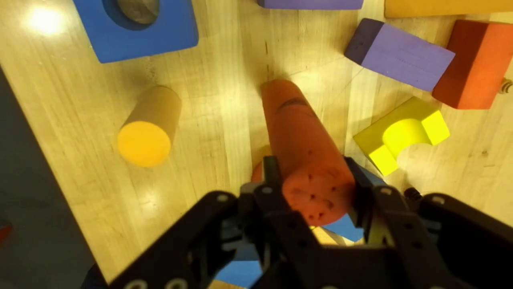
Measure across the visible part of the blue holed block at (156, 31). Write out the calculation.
Actual span ≈ 7.7 cm
Endpoints: (85, 31), (197, 31)
Span in the image = 197 - 85 = 112 px
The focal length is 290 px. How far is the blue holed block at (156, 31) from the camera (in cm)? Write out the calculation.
Depth = focal length · actual span / span in the image = 290 · 7.7 / 112 = 19.9 cm
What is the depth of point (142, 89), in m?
0.268
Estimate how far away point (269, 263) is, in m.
0.102
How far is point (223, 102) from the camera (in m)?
0.284
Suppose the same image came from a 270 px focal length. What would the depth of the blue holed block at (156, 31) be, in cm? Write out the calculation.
Depth = focal length · actual span / span in the image = 270 · 7.7 / 112 = 18.6 cm
